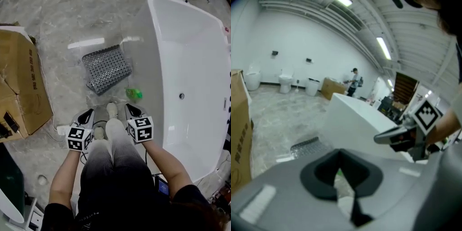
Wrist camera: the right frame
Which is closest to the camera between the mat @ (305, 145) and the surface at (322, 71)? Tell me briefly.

Should be the mat @ (305, 145).

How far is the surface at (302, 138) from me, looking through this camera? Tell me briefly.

0.68 meters from the camera.

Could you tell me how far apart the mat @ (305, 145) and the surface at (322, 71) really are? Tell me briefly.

~2.64 meters

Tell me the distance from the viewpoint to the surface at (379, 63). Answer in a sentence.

That's 3.26 meters.

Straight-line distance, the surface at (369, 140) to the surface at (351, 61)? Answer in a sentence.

That's roughly 3.51 meters.

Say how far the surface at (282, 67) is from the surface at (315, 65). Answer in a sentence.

It comes to 1.13 meters.

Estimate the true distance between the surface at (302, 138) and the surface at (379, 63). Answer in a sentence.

It's about 4.84 meters.

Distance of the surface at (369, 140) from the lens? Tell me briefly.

Around 0.44 meters.

